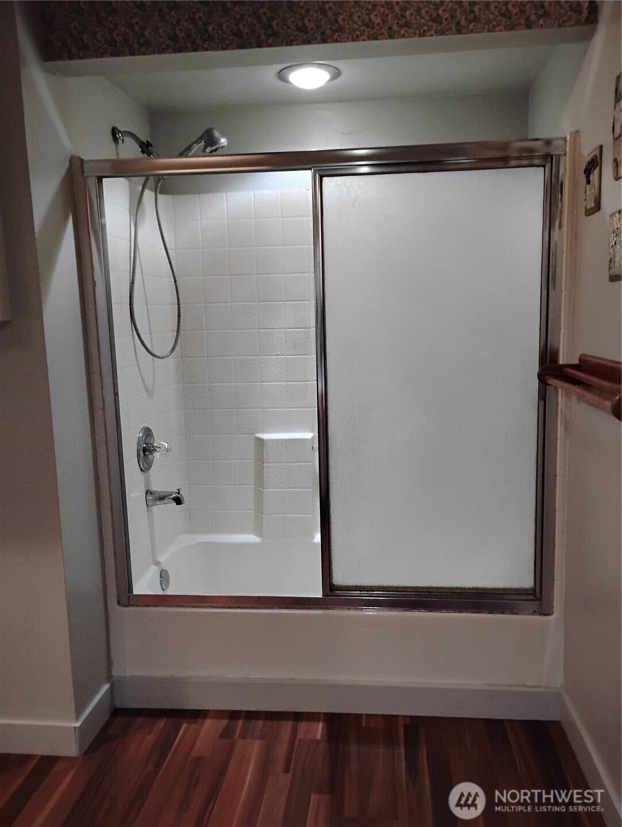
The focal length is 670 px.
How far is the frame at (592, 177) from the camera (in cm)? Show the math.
Endpoints: (593, 150), (591, 215)
True size ~ 17.5 cm
Size in the image = sqrt((593 - 591)**2 + (215 - 150)**2) = 65 px
Depth = focal length * true size / size in the image = 670 * 17.5 / 65 = 180.4 cm
